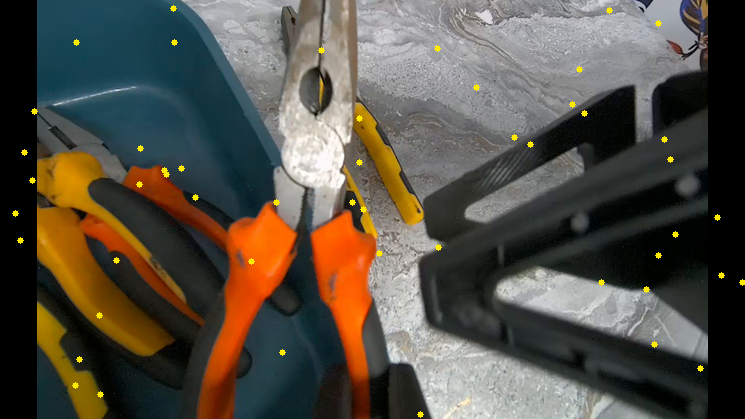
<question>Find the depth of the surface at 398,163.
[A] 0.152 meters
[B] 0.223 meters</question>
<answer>B</answer>
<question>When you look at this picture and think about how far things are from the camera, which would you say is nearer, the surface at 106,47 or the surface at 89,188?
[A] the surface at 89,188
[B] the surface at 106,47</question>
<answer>A</answer>
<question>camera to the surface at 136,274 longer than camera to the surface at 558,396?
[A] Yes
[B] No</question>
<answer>B</answer>
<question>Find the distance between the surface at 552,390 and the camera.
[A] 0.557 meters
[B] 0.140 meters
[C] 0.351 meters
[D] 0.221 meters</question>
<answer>D</answer>
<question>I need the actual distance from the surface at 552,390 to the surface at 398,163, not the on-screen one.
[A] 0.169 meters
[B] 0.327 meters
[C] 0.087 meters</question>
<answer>A</answer>
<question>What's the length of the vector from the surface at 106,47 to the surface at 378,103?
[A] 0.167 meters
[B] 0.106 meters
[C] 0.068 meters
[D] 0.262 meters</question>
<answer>A</answer>
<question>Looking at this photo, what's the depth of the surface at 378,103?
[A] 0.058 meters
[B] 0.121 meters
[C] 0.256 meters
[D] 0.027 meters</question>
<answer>C</answer>
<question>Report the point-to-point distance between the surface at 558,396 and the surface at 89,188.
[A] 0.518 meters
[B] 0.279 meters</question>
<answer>B</answer>
